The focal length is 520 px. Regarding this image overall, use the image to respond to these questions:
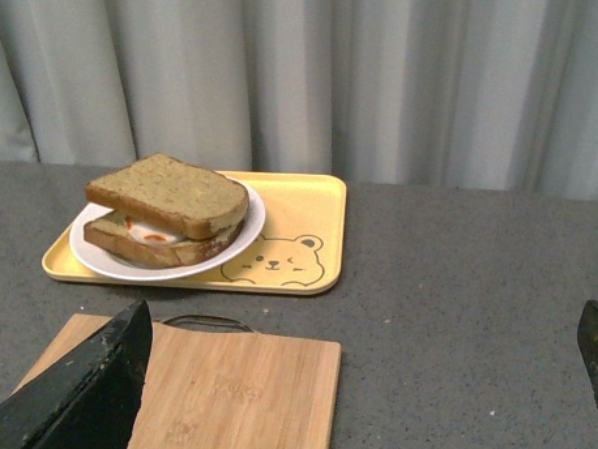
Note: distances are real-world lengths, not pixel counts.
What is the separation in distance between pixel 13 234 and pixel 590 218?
2.278ft

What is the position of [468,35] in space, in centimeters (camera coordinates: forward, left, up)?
(62.2, -20.8, 23.2)

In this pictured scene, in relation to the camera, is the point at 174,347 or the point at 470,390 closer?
the point at 470,390

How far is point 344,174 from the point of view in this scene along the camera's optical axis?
75.5 cm

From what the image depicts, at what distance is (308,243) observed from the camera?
0.584 metres

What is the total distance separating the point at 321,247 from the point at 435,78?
0.271 meters

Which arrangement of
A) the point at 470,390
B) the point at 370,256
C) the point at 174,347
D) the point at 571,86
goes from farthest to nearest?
the point at 571,86
the point at 370,256
the point at 174,347
the point at 470,390

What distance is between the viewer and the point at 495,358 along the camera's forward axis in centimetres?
44.1

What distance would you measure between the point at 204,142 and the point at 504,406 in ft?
1.584

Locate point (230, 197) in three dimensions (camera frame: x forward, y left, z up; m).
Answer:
(0.534, 0.070, 0.028)

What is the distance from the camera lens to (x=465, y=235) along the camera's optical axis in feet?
1.959

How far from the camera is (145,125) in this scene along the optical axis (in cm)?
72.0

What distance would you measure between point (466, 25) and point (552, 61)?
11.3cm

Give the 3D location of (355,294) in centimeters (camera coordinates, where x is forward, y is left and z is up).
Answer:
(51.4, -5.6, -6.8)

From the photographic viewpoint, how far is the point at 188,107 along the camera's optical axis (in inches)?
26.34

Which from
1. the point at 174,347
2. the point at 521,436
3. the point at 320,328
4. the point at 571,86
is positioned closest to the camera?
the point at 521,436

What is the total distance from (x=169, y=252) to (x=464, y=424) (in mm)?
301

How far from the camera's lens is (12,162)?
2.560 feet

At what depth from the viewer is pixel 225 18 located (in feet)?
2.020

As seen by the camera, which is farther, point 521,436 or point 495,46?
point 495,46

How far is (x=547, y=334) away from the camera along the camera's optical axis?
1.514 ft

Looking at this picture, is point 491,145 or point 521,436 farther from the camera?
point 491,145

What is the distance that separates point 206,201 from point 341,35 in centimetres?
28.4
